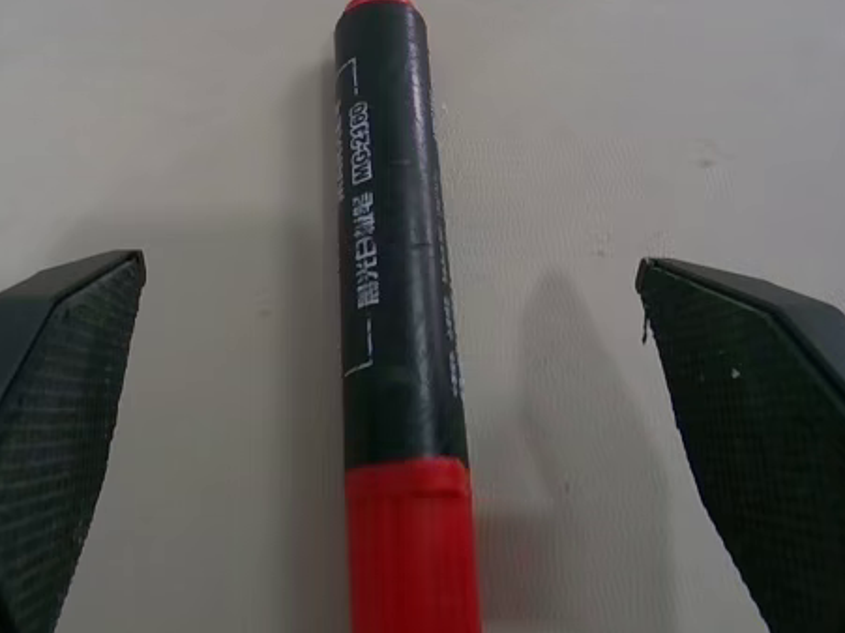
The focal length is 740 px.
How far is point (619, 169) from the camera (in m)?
0.135
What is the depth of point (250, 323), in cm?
12.6
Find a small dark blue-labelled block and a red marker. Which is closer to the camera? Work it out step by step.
Small dark blue-labelled block: pixel (27, 397), depth ≈ 6.6 cm
Red marker: pixel (413, 574), depth ≈ 9.4 cm
Comparison: 6.6 < 9.4
Answer: small dark blue-labelled block
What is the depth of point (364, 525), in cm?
9.9
